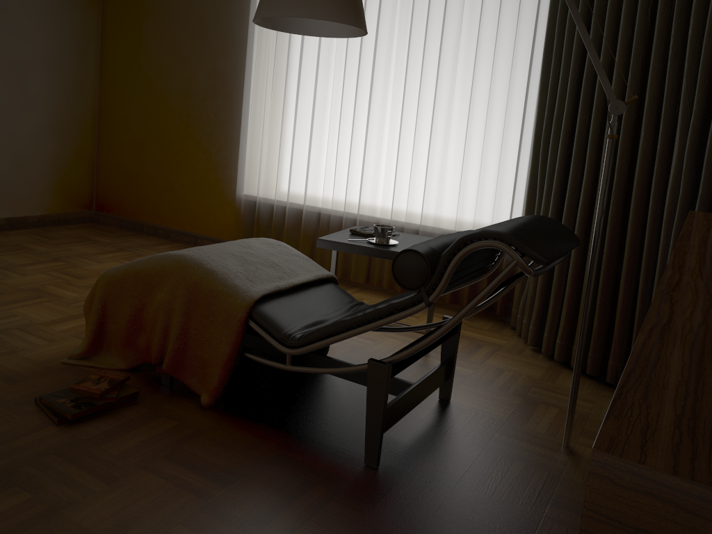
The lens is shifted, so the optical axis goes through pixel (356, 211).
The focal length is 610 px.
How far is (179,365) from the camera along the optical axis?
89.0 inches

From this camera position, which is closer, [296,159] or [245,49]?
[296,159]

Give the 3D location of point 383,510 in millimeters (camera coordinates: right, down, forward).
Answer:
(76, 829, 1708)

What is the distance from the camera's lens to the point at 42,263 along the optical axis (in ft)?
12.8

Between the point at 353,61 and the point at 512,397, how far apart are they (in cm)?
234

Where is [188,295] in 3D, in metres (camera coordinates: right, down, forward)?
(-0.62, 0.31, 2.25)

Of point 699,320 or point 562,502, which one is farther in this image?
point 562,502

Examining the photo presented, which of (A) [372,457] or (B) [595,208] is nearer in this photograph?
(A) [372,457]

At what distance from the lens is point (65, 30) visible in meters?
4.97

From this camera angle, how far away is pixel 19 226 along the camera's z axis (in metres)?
4.88

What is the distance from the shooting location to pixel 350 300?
2540 mm

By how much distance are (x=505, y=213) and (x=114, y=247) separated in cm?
284

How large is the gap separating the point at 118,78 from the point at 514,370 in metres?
4.05

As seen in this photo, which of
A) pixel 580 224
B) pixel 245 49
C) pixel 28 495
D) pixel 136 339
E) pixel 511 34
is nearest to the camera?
pixel 28 495

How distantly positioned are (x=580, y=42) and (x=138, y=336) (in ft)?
7.84

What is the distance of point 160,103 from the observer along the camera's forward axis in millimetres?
4957

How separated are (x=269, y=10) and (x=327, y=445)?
1535 millimetres

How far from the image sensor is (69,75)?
5.07m

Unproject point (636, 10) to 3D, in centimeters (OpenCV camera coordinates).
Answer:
(121, -87, 266)

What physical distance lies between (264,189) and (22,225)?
2.11 m

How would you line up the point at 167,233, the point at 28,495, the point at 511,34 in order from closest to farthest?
the point at 28,495, the point at 511,34, the point at 167,233

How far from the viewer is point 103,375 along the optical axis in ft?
7.24

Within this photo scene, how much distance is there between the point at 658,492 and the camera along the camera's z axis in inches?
11.3
